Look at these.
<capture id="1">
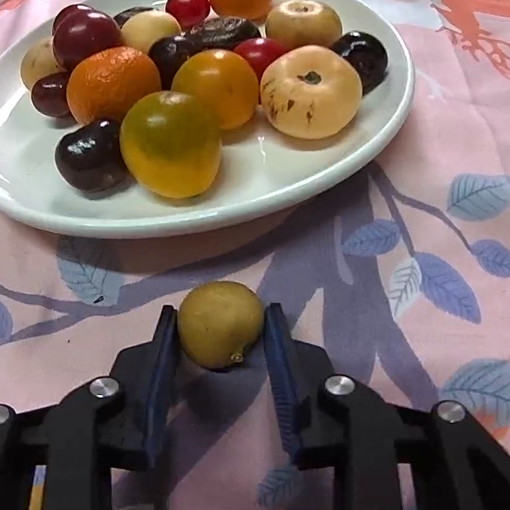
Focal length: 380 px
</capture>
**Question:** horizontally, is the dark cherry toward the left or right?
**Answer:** right

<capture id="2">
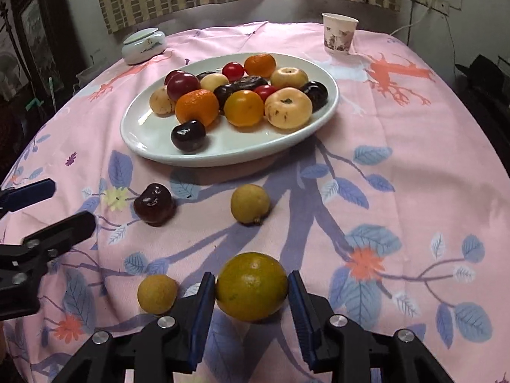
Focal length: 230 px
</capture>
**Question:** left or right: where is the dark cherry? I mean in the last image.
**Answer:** left

